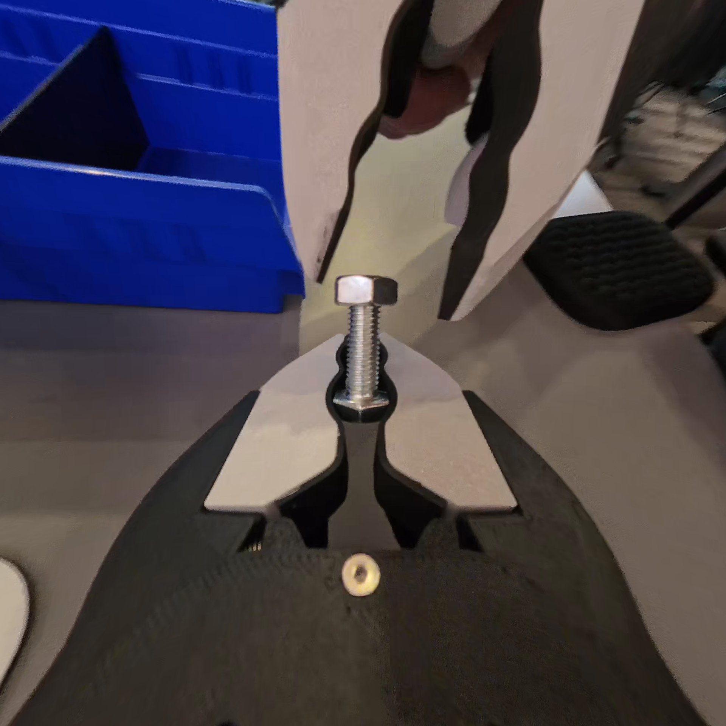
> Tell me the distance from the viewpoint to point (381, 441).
7.7 centimetres
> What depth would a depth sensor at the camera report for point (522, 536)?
5.8 centimetres
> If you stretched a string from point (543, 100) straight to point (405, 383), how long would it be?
7.9 centimetres
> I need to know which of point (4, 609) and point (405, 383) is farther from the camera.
Point (4, 609)
